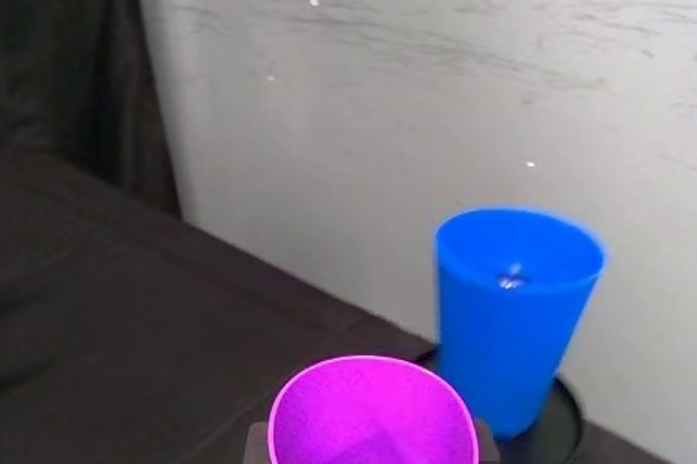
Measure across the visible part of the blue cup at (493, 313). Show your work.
Physical size ≈ 5.3 cm
Endpoints: (435, 289), (568, 345)
Size in the image = sqrt((568 - 435)^2 + (345 - 289)^2) = 144 px
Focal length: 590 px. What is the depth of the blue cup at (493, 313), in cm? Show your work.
Depth = focal length * physical size / size in the image = 590 * 5.3 / 144 = 21.7 cm
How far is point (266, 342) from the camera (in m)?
0.45
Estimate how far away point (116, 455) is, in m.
0.35
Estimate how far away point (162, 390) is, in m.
0.40
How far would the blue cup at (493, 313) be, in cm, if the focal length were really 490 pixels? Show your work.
Depth = focal length * physical size / size in the image = 490 * 5.3 / 144 = 18.0 cm
